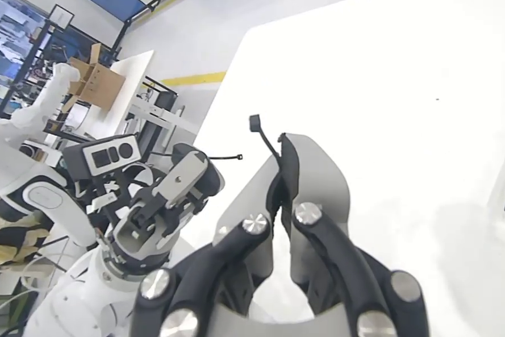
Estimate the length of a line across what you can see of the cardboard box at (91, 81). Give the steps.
True size ≈ 25.7 cm
Opposite edges: (73, 95), (109, 69)
Size in pixels = √((109 - 73)² + (95 - 69)²) = 44 px
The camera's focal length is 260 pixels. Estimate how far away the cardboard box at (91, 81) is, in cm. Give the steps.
Depth = focal length × true size / size in pixels = 260 × 25.7 / 44 = 151.9 cm
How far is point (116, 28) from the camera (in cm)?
453.9
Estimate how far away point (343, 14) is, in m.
0.509
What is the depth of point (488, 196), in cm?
27.3
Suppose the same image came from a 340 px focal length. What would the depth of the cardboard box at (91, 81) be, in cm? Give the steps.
Depth = focal length × true size / size in pixels = 340 × 25.7 / 44 = 198.6 cm
